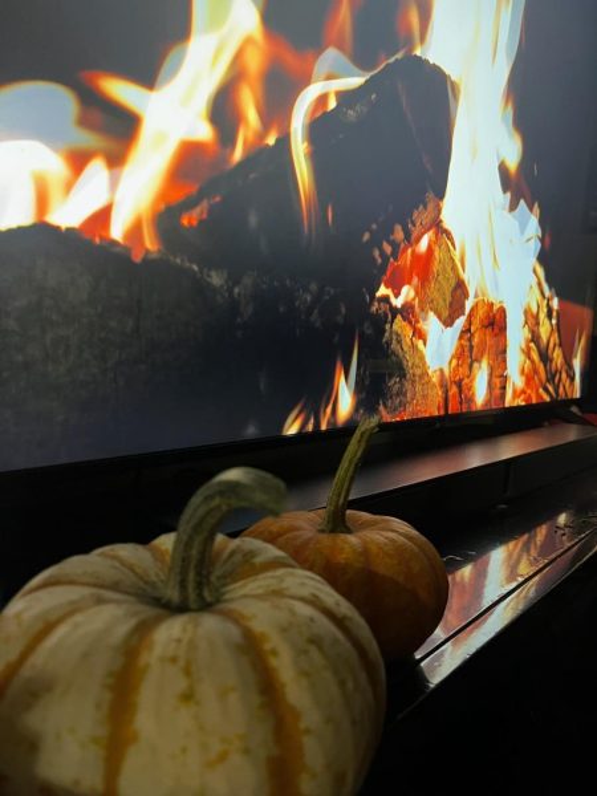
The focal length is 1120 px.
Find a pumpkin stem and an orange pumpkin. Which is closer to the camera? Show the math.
Pumpkin stem: at (204, 530), depth ≈ 31.5 cm
Orange pumpkin: at (366, 559), depth ≈ 39.7 cm
Depths: 31.5 < 39.7
Answer: pumpkin stem
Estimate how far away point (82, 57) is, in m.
0.449
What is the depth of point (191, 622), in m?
0.311
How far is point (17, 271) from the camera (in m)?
0.436
